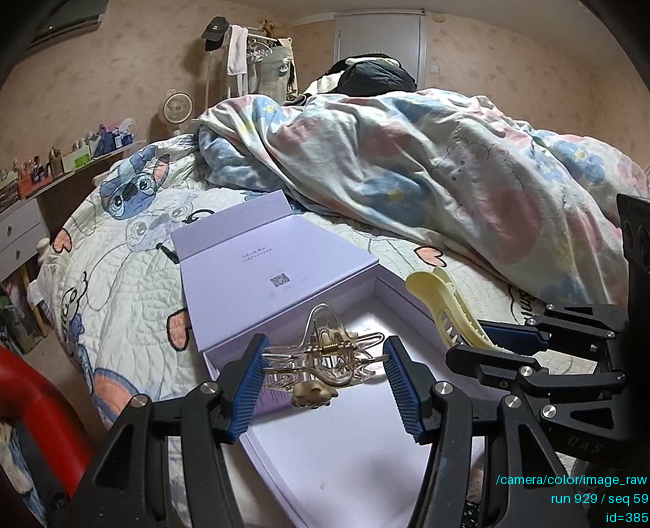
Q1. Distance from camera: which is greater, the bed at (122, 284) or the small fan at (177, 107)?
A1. small fan

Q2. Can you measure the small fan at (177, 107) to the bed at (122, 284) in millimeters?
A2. 1542

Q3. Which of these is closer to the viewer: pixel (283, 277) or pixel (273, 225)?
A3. pixel (283, 277)

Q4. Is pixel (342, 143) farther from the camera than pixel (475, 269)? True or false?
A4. True.

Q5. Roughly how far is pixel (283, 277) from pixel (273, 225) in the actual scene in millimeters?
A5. 167

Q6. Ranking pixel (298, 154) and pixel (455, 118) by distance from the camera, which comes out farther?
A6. pixel (298, 154)

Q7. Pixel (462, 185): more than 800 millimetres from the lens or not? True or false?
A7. False.

